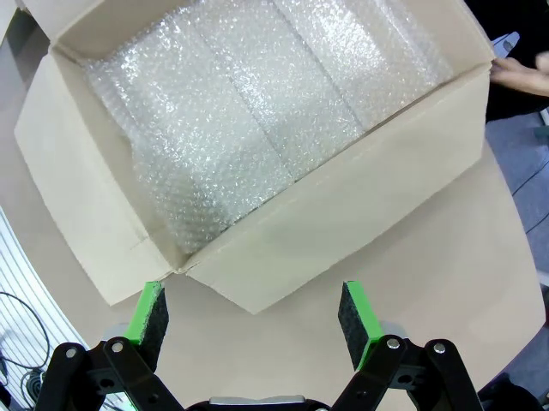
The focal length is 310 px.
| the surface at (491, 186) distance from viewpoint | 342mm. |
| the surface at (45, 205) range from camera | 325mm. |
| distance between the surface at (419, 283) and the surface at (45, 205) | 488mm. |
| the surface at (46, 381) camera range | 66mm. |
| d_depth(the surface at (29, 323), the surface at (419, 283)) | 134mm. |
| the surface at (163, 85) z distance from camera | 305mm. |
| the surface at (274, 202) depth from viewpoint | 270mm. |
